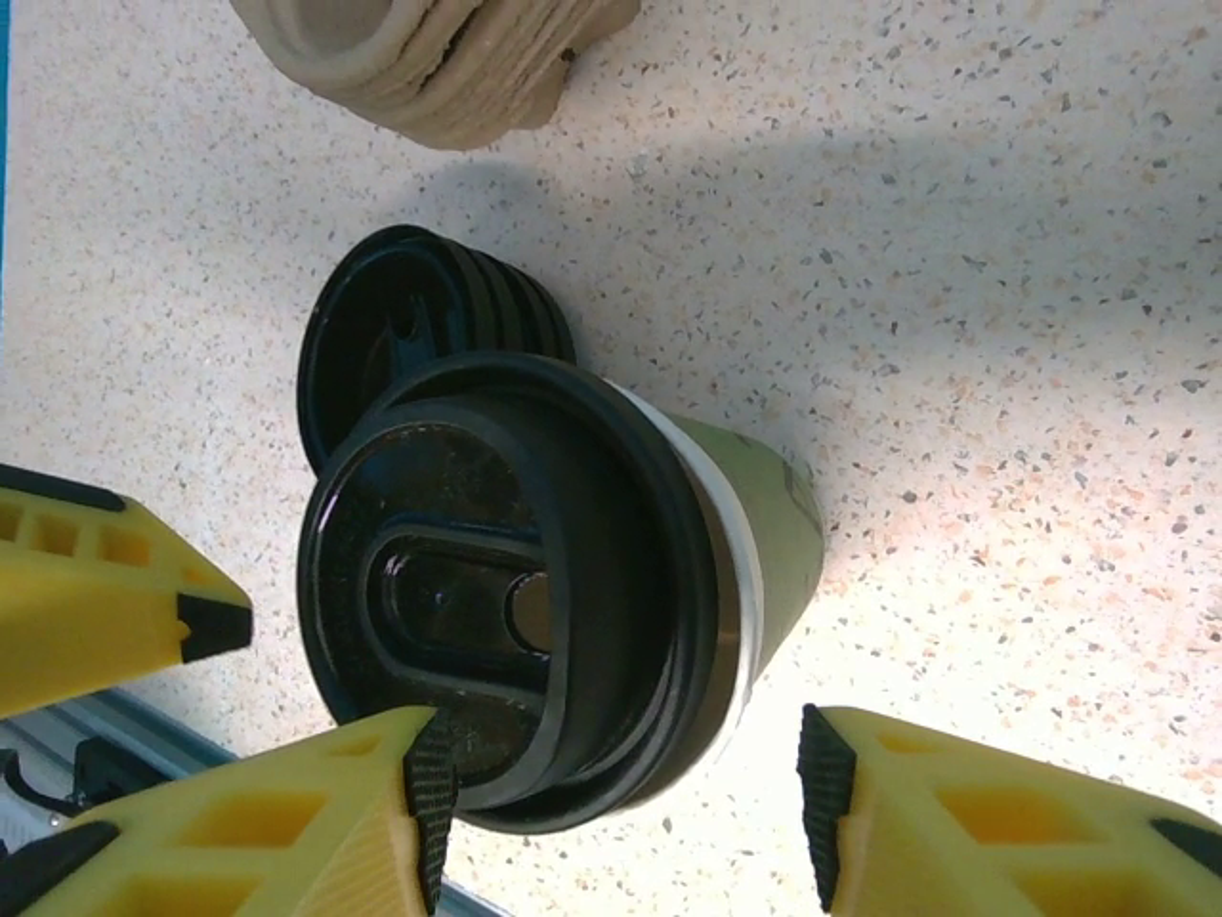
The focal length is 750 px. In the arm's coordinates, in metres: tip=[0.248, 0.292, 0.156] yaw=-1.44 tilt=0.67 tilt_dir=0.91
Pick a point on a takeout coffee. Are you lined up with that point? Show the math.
Takeout coffee: pixel (575, 612)
Going straight down, the gripper lands at: (729, 674)
Error right in the picture ≈ -0.014 m
Error up in the picture ≈ 0.013 m
Picture right, in the arm's axes = (cos(yaw), sin(yaw)) = (cos(-1.44), sin(-1.44)) = (0.130, -0.991)
Picture up, in the arm's axes = (-sin(yaw), cos(yaw)) = (0.991, 0.130)
Move = error right × picture right + error up × picture up = -0.014 × (0.130, -0.991) + 0.013 × (0.991, 0.130) = (0.011, 0.016) m
New position = tip + move = (0.248, 0.292) + (0.011, 0.016) = (0.259, 0.308) m
Length of the move = √(0.011² + 0.016²) = 0.019 m
Lined up (within 0.02 m)? 0.019 < 0.02, so yes
